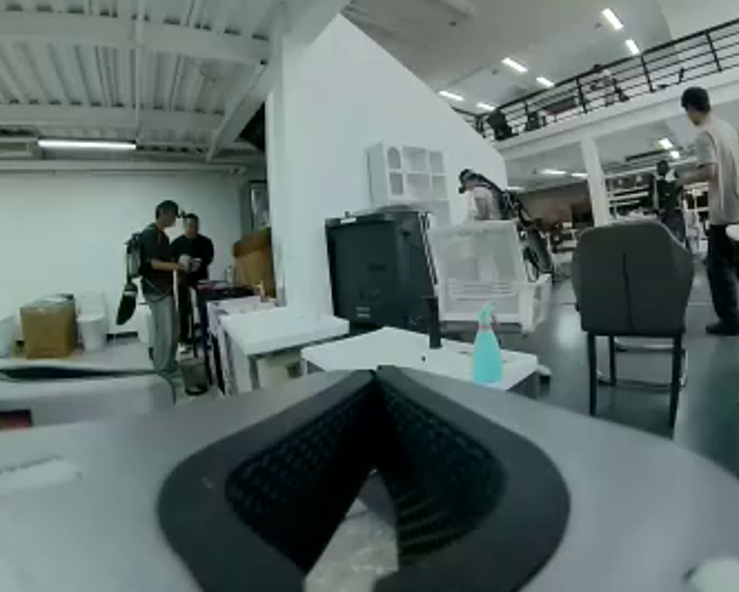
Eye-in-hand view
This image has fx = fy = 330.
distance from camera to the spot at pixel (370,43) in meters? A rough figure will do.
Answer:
It's about 3.3 meters away.
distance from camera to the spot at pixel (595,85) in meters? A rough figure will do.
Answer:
About 4.4 meters from the camera.
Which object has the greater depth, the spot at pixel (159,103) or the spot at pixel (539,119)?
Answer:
The farther one is the spot at pixel (539,119).
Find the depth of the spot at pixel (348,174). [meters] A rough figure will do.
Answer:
It's about 3.2 meters away.
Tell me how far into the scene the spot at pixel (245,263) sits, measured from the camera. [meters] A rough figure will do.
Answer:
The camera is 2.9 meters from the spot at pixel (245,263).
